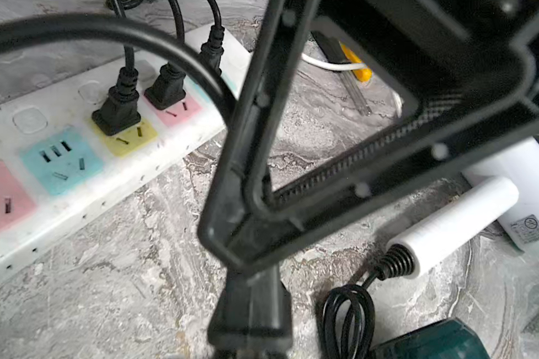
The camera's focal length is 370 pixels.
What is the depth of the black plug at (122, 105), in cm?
22.3
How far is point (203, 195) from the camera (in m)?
0.272
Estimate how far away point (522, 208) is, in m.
0.374
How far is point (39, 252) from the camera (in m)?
0.197
